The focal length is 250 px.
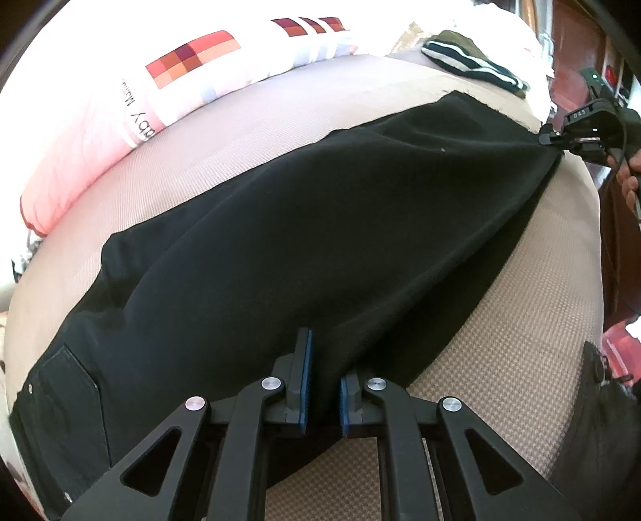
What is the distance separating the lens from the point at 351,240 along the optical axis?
14.1 centimetres

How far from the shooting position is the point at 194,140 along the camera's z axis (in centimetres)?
27.8

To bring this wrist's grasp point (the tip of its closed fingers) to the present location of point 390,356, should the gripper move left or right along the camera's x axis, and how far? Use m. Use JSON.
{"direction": "right", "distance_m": 0.034}

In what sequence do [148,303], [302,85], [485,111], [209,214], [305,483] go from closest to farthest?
[305,483]
[148,303]
[209,214]
[485,111]
[302,85]

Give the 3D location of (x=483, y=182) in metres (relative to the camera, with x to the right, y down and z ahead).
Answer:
(0.131, -0.071, 0.158)

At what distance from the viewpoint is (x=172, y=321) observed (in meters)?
0.122

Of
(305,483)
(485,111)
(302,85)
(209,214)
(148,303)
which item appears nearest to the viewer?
(305,483)

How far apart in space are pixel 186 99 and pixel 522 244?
0.516m

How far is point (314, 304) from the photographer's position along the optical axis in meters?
0.124

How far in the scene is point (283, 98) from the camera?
312mm

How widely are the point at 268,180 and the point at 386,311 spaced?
0.368 ft

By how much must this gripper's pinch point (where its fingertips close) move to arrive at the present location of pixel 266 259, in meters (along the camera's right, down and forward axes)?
(-0.031, -0.041, 0.007)

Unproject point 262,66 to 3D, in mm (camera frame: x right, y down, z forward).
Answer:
(-118, -405, 355)

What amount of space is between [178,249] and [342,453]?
154 mm

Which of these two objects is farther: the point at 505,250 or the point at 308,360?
the point at 505,250

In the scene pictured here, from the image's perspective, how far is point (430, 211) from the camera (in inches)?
5.84

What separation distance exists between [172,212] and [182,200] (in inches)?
1.33

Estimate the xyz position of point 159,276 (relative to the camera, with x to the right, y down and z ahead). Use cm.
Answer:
(-10.5, 0.4, 13.6)

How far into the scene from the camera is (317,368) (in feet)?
0.327

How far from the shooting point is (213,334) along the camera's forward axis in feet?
0.388

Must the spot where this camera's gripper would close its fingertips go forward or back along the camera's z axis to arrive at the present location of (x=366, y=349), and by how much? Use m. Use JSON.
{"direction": "back", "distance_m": 0.028}

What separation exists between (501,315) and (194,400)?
0.524 ft

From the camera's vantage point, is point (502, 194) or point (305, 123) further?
point (305, 123)

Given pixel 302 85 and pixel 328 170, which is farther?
pixel 302 85

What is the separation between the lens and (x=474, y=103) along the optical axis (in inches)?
10.02

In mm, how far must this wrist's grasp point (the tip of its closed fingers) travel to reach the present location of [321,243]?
52

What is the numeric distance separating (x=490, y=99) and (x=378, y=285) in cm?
47.1
